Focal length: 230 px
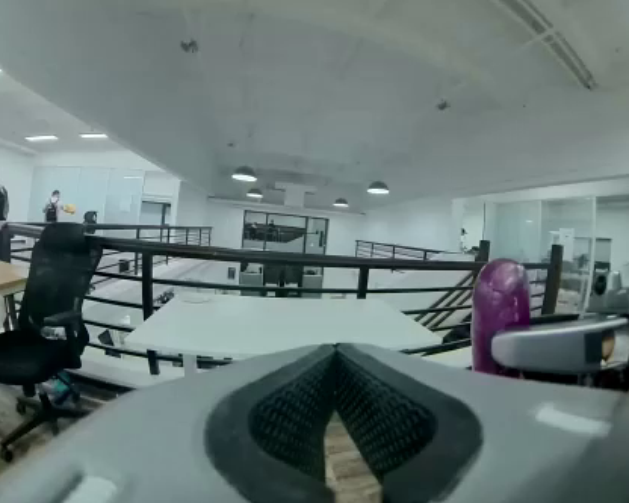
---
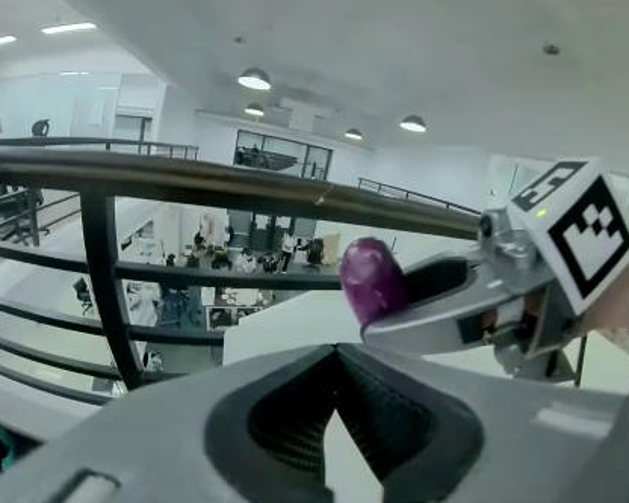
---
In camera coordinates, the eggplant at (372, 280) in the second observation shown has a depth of 0.15 m.
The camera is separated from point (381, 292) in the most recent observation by 0.15 m.
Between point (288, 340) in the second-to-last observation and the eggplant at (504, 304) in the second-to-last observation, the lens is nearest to the eggplant at (504, 304) in the second-to-last observation.
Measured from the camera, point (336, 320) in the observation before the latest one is 1.08 m away.
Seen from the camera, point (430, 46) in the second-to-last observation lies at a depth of 1.89 m.
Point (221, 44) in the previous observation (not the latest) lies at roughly 2.27 m from the camera.
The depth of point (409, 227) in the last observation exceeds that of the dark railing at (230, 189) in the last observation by 0.15 m.
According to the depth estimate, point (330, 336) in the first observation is 0.92 m from the camera.
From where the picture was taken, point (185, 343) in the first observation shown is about 0.71 m away.
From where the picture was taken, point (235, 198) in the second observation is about 0.40 m away.
